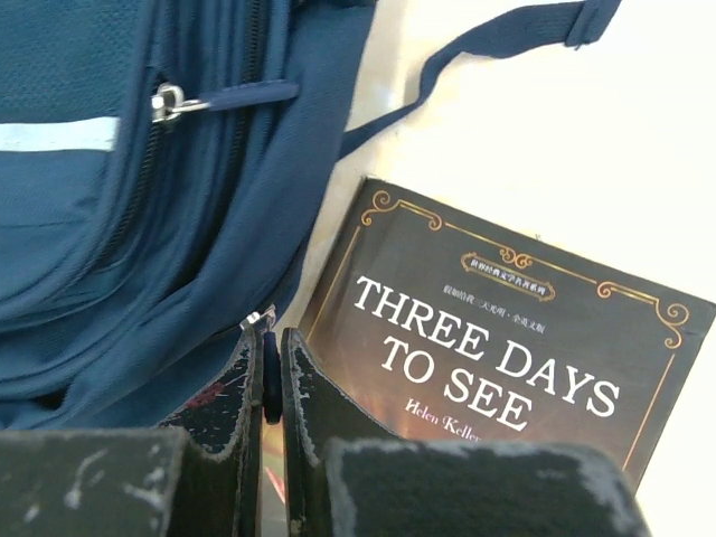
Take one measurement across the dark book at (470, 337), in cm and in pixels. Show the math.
Real size ≈ 14.6 cm
Edges: (320, 281), (670, 411)
Size in pixels = sqrt((670 - 320)^2 + (411 - 281)^2) = 373 px
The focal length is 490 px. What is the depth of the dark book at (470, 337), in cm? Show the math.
Depth = focal length * real size / size in pixels = 490 * 14.6 / 373 = 19.2 cm
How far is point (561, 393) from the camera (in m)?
0.193
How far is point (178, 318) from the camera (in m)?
0.151
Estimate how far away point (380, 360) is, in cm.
20.9
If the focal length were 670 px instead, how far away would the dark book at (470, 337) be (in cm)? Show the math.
Depth = focal length * real size / size in pixels = 670 * 14.6 / 373 = 26.2 cm
